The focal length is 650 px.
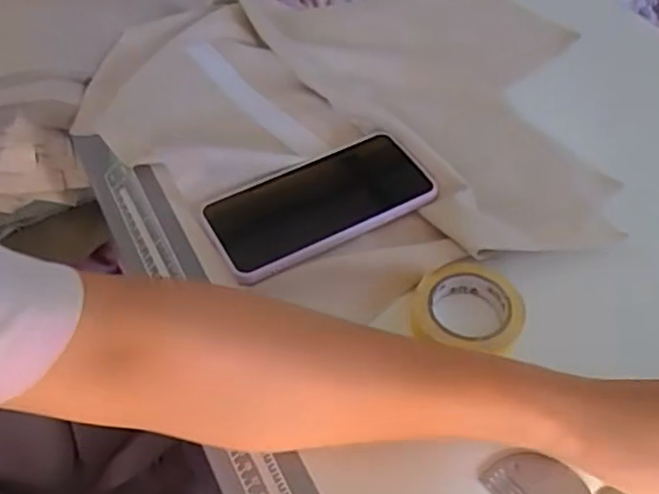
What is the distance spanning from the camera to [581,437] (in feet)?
1.00

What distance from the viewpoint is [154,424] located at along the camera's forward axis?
14.08 inches

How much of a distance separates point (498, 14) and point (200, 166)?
331 millimetres

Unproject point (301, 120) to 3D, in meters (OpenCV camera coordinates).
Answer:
(-0.022, -0.103, 0.538)

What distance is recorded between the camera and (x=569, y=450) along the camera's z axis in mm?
309

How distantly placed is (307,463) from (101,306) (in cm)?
14.0

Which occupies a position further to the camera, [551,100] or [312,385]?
[551,100]

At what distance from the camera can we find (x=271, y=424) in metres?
0.34

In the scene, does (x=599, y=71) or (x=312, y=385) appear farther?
(x=599, y=71)

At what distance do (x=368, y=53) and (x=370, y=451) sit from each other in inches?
14.52

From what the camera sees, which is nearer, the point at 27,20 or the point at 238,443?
the point at 238,443

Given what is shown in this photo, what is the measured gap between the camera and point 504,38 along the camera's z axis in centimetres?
59.7

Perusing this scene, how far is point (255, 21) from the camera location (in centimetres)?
63.5

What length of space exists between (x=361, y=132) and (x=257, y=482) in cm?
28.0

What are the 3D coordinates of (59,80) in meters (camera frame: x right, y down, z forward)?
(-0.231, -0.142, 0.568)

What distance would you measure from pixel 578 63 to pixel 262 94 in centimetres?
28.7

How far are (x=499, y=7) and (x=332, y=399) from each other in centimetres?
45.7

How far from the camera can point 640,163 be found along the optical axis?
0.58 metres

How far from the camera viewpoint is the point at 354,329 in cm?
34.9

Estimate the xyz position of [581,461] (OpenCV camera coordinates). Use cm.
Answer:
(12.2, 10.4, 30.9)

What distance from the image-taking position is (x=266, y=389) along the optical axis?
0.34 metres

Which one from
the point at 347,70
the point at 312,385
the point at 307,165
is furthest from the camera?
the point at 347,70

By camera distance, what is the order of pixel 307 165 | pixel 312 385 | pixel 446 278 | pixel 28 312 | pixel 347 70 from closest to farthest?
1. pixel 28 312
2. pixel 312 385
3. pixel 446 278
4. pixel 307 165
5. pixel 347 70
